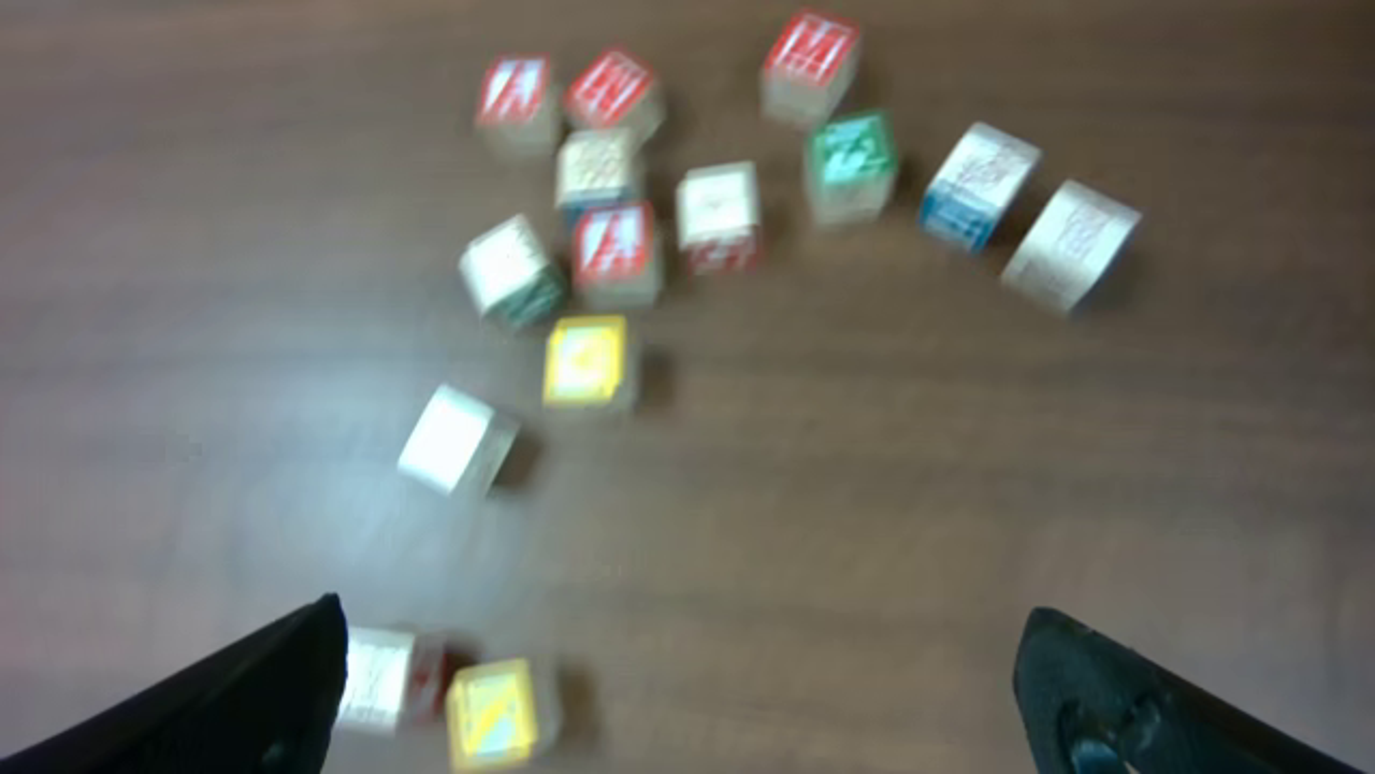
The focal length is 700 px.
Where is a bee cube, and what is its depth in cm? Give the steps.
Pixel: (718, 190)
Opposite edges: (713, 167), (724, 270)
Size in pixels = √((724 - 713)² + (270 - 167)²) = 104 px
True size ≈ 4.4 cm
Depth = focal length × true size / size in pixels = 700 × 4.4 / 104 = 29.6 cm
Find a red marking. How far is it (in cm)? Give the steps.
Pixel: (813, 46)
Opposite edges: (780, 38), (846, 57)
Size in pixels = √((846 - 780)² + (57 - 38)²) = 69 px
True size ≈ 3.0 cm
Depth = focal length × true size / size in pixels = 700 × 3.0 / 69 = 30.4 cm
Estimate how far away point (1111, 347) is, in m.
0.28
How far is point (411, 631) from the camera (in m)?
0.29
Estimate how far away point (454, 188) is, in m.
0.35
